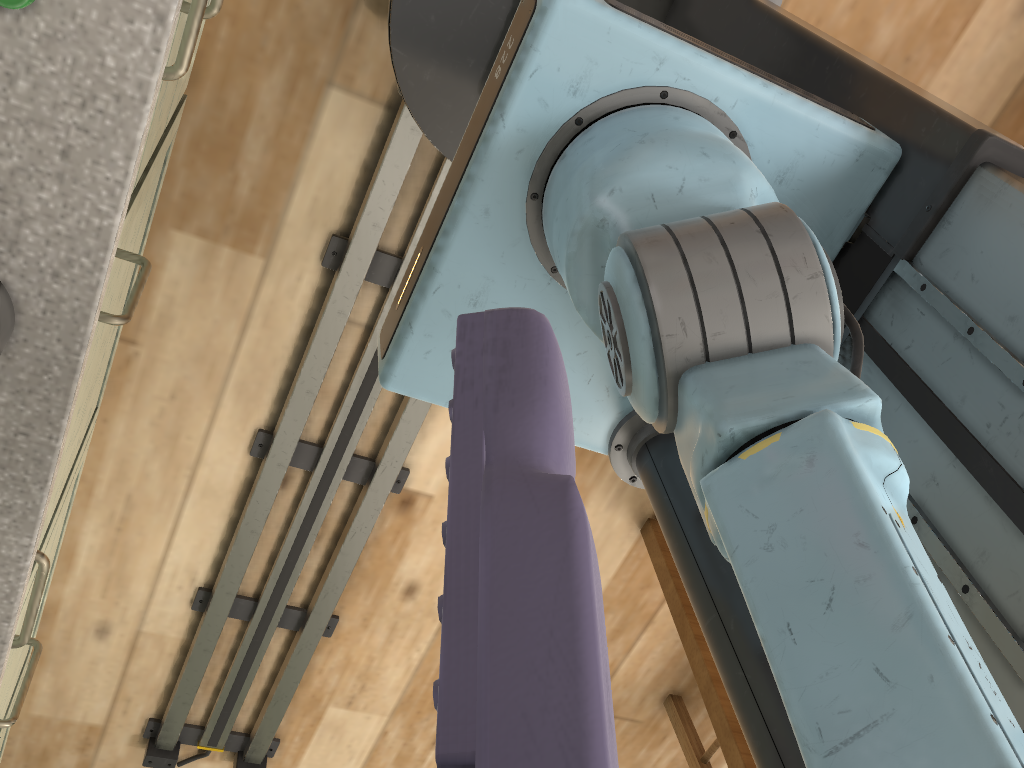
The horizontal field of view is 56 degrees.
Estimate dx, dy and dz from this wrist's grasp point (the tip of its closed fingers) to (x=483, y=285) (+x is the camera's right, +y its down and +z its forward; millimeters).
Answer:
(-15, -70, 595)

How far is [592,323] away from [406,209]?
102.0cm

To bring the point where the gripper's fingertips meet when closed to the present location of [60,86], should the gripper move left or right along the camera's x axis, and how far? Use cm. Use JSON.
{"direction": "left", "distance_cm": 25.6}

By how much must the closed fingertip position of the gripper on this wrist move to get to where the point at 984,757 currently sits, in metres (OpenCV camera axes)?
(0.153, 0.118, 0.181)

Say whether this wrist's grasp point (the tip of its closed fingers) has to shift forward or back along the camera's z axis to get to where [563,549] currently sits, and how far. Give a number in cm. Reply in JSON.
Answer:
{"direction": "back", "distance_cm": 3.4}

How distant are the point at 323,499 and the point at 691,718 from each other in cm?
116.6

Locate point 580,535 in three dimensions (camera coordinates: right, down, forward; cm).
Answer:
(0.6, 1.4, 8.6)

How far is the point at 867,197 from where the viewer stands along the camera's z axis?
71.8 centimetres

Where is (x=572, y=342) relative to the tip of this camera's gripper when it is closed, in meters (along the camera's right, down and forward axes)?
(0.053, -0.030, 0.632)

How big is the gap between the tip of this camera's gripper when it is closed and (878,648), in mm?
280

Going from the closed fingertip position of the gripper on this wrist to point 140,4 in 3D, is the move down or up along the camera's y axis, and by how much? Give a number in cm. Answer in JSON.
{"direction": "up", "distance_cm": 21.1}

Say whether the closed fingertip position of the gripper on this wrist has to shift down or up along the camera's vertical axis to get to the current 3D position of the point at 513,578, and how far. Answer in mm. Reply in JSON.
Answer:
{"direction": "down", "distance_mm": 19}

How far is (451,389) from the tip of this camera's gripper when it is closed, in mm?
641

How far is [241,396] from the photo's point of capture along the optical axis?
1.74 meters

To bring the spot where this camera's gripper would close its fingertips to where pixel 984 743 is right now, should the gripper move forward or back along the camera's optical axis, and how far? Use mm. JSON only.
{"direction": "forward", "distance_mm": 183}

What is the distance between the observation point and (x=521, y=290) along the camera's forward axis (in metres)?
0.72

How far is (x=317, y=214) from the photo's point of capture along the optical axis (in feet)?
5.17

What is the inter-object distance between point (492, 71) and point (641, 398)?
11.61 inches

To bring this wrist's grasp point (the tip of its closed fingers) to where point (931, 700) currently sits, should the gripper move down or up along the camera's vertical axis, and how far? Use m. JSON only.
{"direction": "down", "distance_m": 0.108}

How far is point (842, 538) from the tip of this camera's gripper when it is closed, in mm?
301
